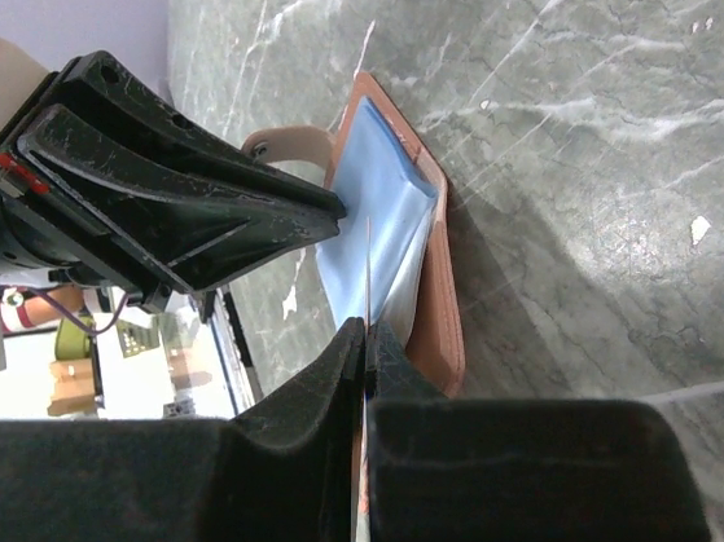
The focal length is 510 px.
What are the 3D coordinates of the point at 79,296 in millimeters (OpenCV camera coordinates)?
(-974, 89, 1802)

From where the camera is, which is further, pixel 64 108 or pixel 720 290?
pixel 64 108

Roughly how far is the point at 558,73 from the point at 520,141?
2.2 cm

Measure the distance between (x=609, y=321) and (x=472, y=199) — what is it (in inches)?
2.51

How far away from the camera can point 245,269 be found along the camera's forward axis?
24.9 centimetres

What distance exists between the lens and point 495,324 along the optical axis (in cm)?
16.9

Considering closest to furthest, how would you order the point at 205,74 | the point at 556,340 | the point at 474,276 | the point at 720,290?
1. the point at 720,290
2. the point at 556,340
3. the point at 474,276
4. the point at 205,74

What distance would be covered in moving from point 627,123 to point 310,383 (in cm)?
9.6

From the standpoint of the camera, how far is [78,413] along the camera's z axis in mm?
2983

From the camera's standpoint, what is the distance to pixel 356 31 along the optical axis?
0.23 meters

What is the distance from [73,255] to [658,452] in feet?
0.87

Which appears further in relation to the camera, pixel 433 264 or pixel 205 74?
pixel 205 74

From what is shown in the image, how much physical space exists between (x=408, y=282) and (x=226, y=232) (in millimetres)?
92

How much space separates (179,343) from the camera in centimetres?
90.5

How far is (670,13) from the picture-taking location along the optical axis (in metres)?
0.11

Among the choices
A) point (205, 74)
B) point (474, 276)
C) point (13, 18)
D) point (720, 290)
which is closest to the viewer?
point (720, 290)

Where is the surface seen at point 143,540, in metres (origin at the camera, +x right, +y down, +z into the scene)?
(-0.014, 0.017, 0.032)

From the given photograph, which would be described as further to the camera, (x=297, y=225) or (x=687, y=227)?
(x=297, y=225)

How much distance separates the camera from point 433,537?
0.04 metres

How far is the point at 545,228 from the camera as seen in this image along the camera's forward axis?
0.477ft

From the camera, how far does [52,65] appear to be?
0.69 meters

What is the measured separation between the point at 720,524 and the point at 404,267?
119 mm

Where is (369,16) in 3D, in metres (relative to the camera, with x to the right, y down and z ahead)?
(0.003, -0.111, 0.220)
